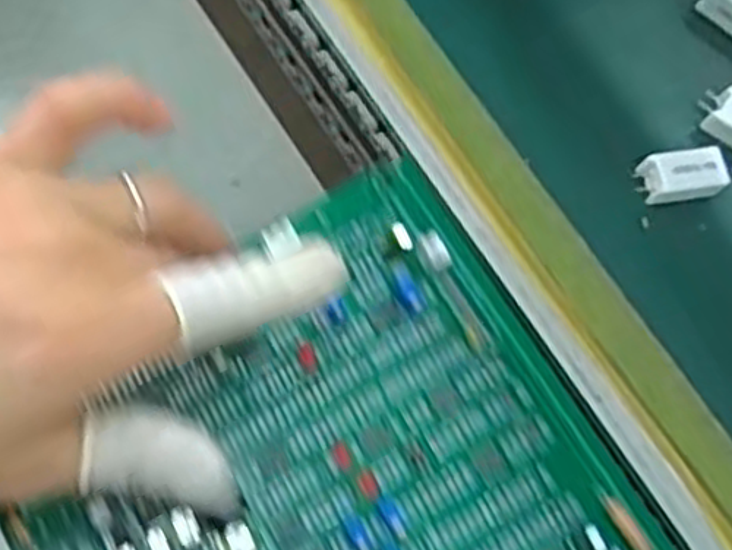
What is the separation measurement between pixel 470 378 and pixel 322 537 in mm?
70

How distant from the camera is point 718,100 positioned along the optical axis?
0.338 meters

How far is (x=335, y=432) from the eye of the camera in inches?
11.68

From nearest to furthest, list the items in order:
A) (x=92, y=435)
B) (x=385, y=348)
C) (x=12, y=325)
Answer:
1. (x=12, y=325)
2. (x=92, y=435)
3. (x=385, y=348)

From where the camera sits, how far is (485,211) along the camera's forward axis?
1.055ft

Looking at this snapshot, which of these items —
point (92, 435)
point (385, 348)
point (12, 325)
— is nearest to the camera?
point (12, 325)

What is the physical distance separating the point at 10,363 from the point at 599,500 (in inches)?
7.28

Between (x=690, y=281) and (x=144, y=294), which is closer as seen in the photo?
(x=144, y=294)

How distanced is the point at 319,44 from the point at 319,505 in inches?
6.44

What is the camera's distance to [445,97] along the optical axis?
12.92 inches

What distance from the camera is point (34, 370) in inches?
8.00

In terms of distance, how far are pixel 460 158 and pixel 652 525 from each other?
131mm

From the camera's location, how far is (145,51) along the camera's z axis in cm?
46.7

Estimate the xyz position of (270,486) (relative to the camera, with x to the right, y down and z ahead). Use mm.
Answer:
(-30, 65, 288)

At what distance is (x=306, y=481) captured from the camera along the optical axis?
29.0 cm

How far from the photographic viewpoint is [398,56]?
0.335 metres

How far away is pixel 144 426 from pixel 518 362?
0.446 feet

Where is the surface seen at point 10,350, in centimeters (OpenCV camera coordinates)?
(-7.8, 1.6, 20.1)

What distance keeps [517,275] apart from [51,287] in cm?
16.1

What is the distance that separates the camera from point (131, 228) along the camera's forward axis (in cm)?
24.1

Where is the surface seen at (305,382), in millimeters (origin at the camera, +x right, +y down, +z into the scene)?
(-19, 34, 301)

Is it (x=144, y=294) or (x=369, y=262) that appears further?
(x=369, y=262)

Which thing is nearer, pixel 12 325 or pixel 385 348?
pixel 12 325
